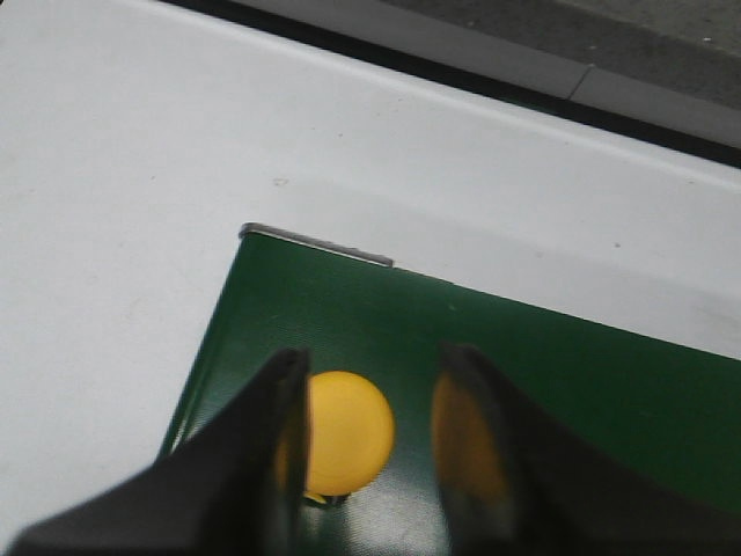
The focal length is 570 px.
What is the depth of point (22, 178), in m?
0.350
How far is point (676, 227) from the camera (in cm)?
39.3
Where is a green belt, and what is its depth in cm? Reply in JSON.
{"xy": [556, 371], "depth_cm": 27.1}
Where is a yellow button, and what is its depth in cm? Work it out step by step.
Location: (345, 432)
Edge pixels: (349, 494), (353, 373)
Apparent span = √((353 - 349)² + (494 - 373)²) = 121 px
Real span ≈ 3.9 cm
Distance from the camera = focal length · real span / apparent span = 570 · 3.9 / 121 = 18.4 cm
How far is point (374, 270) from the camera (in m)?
0.281
